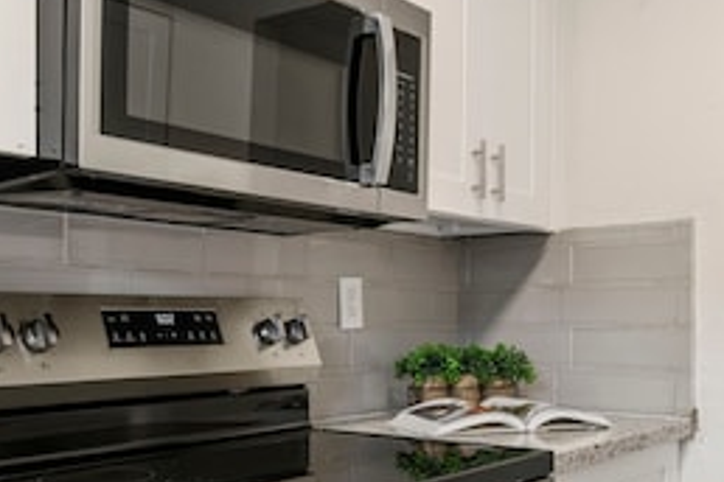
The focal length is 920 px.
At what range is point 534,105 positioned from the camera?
2239 millimetres

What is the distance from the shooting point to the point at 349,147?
1.57 meters

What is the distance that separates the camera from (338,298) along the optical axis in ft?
6.94

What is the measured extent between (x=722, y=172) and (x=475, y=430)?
0.84 metres

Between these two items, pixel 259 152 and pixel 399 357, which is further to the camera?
pixel 399 357

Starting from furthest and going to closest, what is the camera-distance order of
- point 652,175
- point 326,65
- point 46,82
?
1. point 652,175
2. point 326,65
3. point 46,82

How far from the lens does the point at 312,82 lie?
152cm

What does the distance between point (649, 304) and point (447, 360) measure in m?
0.51

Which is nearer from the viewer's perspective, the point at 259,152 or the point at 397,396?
the point at 259,152

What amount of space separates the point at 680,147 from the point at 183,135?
134 cm

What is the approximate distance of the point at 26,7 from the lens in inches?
47.7

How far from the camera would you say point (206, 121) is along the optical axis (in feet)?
4.37

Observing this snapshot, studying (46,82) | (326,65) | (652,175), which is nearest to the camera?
(46,82)

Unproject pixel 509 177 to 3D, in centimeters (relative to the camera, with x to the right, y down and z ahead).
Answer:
(34, -14, 214)

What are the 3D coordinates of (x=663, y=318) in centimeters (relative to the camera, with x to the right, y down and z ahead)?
(72, 19, 217)

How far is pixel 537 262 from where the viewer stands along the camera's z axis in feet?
7.83

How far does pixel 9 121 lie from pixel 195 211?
0.45m

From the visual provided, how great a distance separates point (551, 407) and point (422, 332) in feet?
1.39

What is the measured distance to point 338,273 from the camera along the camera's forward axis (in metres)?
2.12

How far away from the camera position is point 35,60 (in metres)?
1.22

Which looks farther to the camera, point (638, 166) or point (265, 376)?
point (638, 166)

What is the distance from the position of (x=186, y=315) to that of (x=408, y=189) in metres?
0.46

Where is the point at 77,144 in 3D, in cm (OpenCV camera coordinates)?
(-36, -12, 118)
